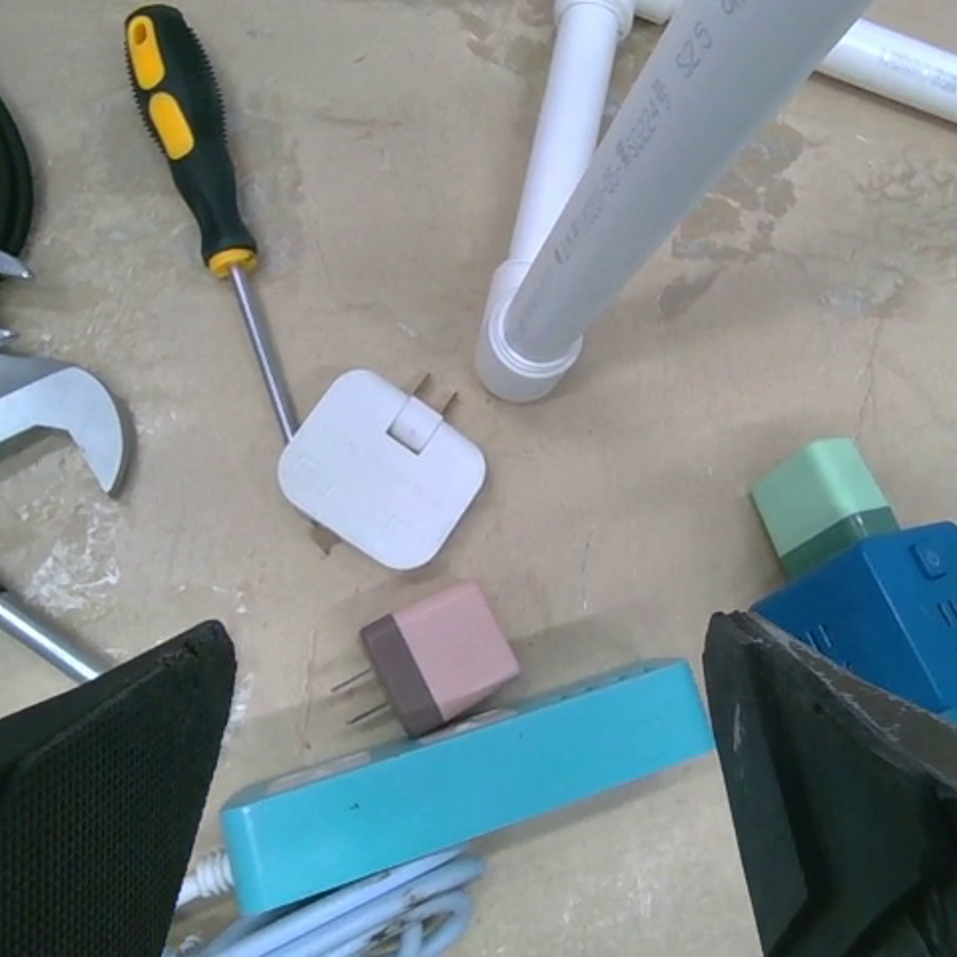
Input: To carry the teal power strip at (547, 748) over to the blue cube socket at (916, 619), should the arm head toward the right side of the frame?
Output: yes
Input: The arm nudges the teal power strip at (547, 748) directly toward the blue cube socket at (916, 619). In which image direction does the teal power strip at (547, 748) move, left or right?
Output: right
